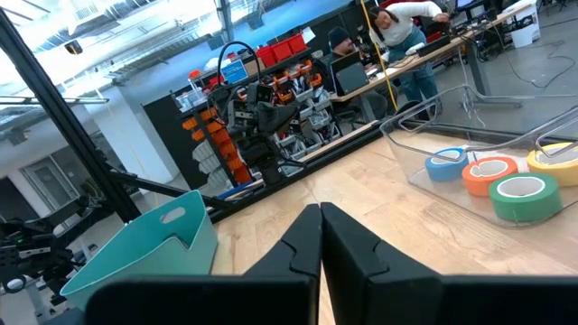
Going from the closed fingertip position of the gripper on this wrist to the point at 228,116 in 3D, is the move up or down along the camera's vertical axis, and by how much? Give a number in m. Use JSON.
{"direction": "up", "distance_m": 0.112}

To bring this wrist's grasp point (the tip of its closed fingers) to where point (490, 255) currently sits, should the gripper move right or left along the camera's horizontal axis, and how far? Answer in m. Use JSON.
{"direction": "right", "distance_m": 0.196}

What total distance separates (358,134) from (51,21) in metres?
4.350

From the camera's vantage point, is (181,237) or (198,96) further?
(198,96)

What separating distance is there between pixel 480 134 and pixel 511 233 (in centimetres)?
27.0

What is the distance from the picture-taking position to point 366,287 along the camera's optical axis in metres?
0.058

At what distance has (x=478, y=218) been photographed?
355 mm

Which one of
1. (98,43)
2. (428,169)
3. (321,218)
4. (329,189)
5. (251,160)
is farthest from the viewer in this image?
(98,43)

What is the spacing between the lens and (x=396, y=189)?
508 mm

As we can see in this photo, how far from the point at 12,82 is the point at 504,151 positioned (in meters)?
5.133

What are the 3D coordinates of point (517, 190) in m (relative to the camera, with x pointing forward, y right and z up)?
(0.340, 0.267, -0.030)

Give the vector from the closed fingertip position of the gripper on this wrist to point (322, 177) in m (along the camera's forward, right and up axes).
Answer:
(0.605, 0.069, -0.013)

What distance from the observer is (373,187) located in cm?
54.9

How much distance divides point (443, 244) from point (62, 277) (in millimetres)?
875

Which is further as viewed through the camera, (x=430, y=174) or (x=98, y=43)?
(x=98, y=43)

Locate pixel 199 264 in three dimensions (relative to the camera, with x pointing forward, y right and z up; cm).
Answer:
(48.2, -15.1, -16.6)

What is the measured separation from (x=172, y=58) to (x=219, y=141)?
2911 mm

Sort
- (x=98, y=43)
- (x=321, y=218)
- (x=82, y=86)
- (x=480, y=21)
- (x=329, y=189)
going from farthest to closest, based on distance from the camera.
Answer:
(x=82, y=86) > (x=98, y=43) > (x=480, y=21) > (x=329, y=189) > (x=321, y=218)

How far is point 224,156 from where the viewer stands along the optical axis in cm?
290.3

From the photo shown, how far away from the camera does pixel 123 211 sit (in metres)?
0.719

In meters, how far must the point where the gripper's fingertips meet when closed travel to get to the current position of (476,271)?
0.267

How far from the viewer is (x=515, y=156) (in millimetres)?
433

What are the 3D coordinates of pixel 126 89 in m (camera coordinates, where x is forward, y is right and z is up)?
(4.882, -2.744, 1.251)

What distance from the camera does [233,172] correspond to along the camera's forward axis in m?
2.932

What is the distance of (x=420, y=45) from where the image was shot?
2689mm

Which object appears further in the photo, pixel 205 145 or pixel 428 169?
pixel 205 145

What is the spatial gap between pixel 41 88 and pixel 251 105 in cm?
46.4
